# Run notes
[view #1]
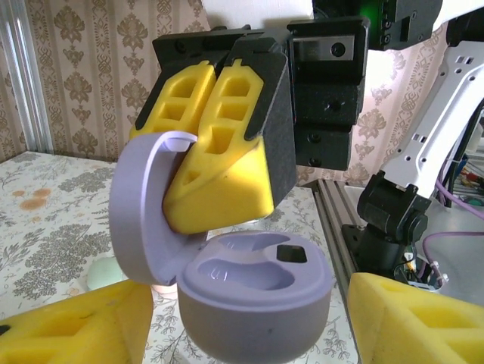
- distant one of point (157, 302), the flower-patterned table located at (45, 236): The flower-patterned table located at (45, 236).
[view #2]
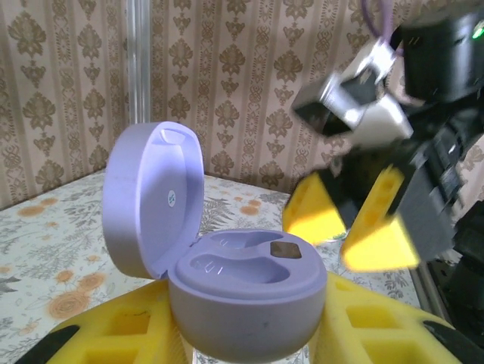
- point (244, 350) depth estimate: 0.059 m.
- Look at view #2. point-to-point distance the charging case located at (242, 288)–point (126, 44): 0.851 m.
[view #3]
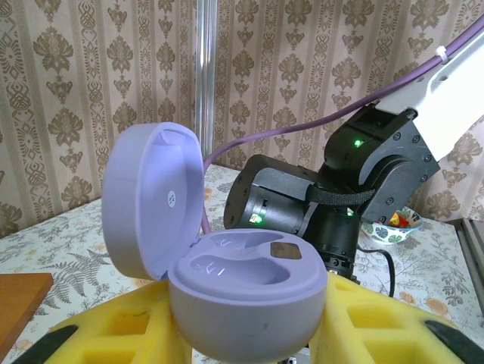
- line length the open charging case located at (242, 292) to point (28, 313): 0.402 m.
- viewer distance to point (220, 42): 0.834 m.
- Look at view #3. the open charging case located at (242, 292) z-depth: 0.057 m.
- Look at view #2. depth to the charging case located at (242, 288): 0.058 m.
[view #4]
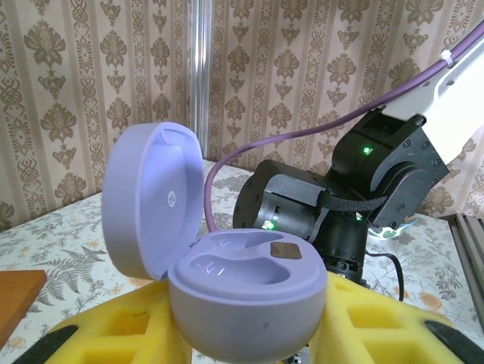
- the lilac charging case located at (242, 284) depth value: 0.059 m.
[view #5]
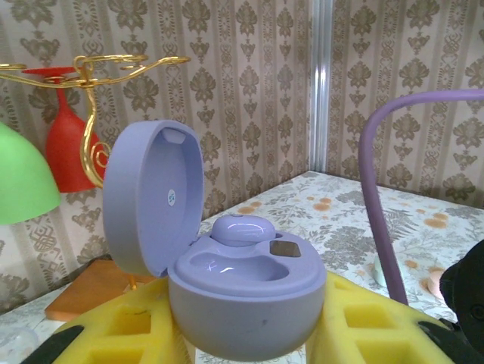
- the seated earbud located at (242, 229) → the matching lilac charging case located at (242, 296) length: 0.034 m.
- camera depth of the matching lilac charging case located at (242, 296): 0.057 m.
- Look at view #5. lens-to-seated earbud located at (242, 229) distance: 0.090 m.
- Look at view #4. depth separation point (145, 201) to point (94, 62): 0.512 m.
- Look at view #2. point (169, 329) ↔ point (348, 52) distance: 0.706 m.
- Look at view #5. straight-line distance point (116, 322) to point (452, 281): 0.135 m.
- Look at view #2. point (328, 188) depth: 0.245 m.
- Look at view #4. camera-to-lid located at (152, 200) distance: 0.079 m.
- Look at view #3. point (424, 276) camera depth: 0.473 m.
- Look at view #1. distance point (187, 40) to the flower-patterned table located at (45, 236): 0.453 m.
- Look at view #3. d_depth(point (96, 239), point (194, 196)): 0.391 m.
